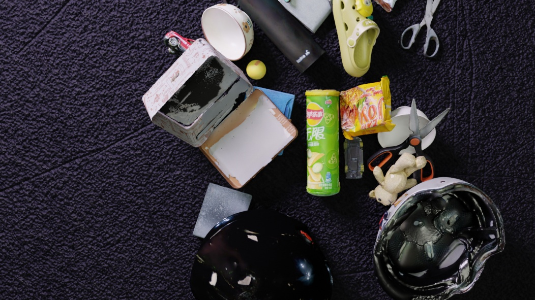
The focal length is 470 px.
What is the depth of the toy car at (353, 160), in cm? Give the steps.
Endpoints: (353, 137), (354, 179)
True size: about 8.9 cm
Apparent size = sqrt((354 - 353)^2 + (179 - 137)^2) = 42 px
Depth = focal length * true size / apparent size = 470 * 8.9 / 42 = 99.6 cm
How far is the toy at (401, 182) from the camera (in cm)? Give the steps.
Endpoints: (369, 197), (422, 155)
True size: about 13.8 cm
Apparent size = sqrt((422 - 369)^2 + (197 - 155)^2) = 68 px
Depth = focal length * true size / apparent size = 470 * 13.8 / 68 = 95.4 cm
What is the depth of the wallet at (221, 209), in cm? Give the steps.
Endpoints: (219, 185), (202, 238)
True size: about 12.0 cm
Apparent size = sqrt((219 - 202)^2 + (238 - 185)^2) = 56 px
Depth = focal length * true size / apparent size = 470 * 12.0 / 56 = 100.7 cm
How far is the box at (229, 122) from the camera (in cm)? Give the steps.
Endpoints: (168, 69), (269, 162)
True size: about 27.5 cm
Apparent size = sqrt((269 - 168)^2 + (162 - 69)^2) = 137 px
Depth = focal length * true size / apparent size = 470 * 27.5 / 137 = 94.3 cm
